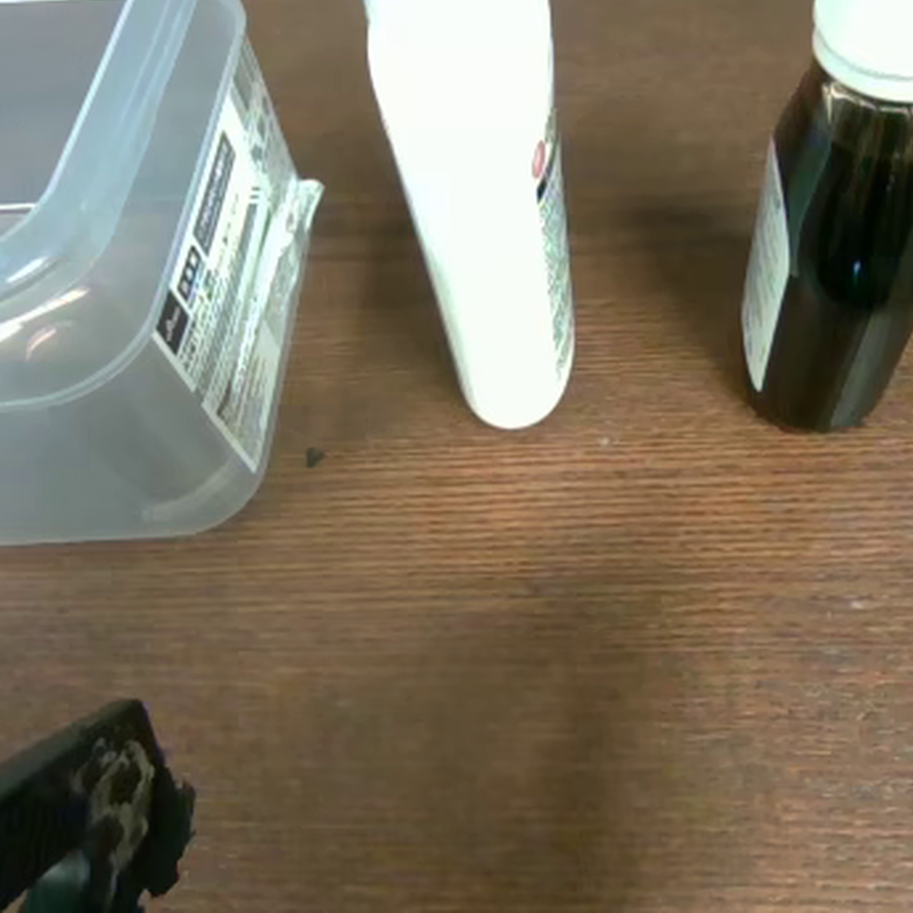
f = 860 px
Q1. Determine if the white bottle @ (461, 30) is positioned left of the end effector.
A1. yep

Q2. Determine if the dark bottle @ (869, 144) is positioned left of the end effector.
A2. nope

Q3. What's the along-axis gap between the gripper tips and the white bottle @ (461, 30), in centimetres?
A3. 7.0 cm

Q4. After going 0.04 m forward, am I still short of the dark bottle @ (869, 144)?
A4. yep

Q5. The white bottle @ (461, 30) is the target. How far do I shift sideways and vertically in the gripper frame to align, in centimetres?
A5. left by 1.6 cm, up by 7.3 cm

